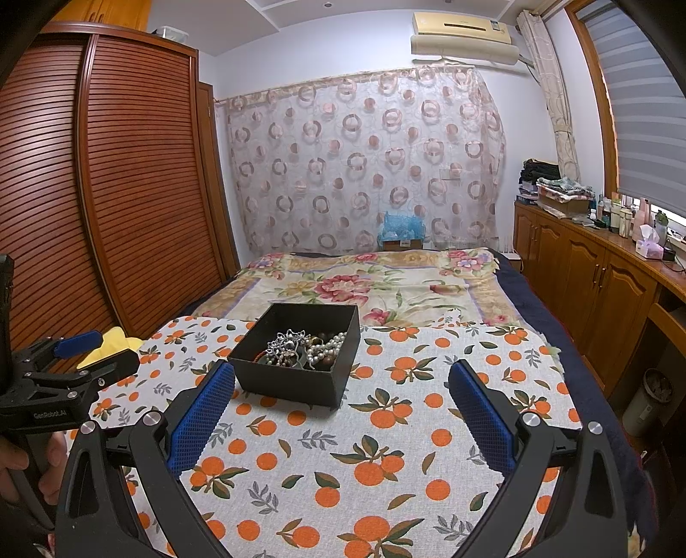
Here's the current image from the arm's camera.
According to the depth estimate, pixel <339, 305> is 35 centimetres from the camera.
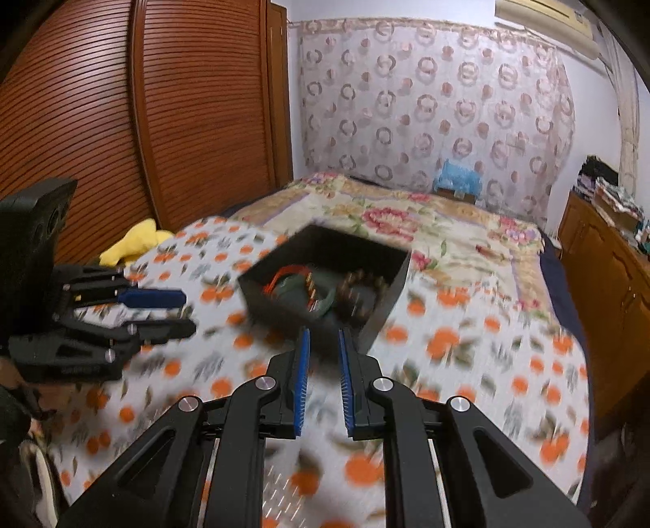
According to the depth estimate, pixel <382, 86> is 151 centimetres from the camera.
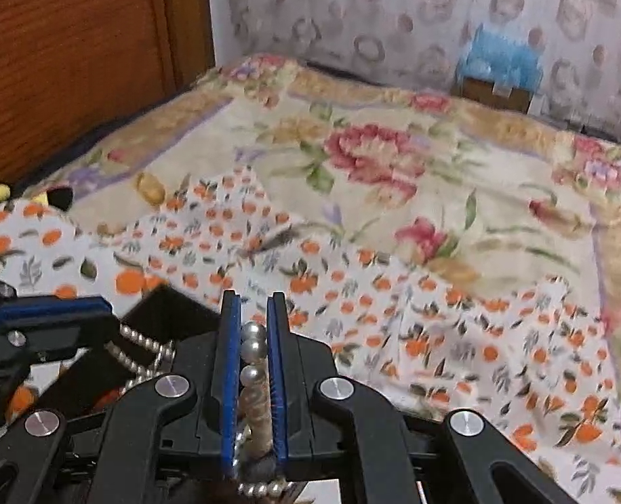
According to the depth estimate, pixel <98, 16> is 85 centimetres from the camera.
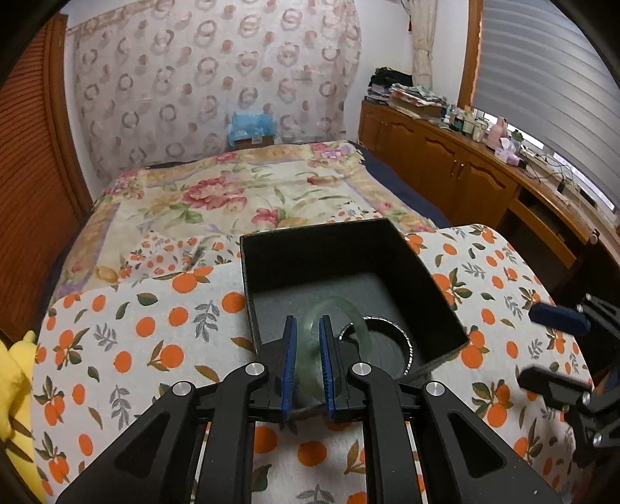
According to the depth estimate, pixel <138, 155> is 139 centimetres from the camera.
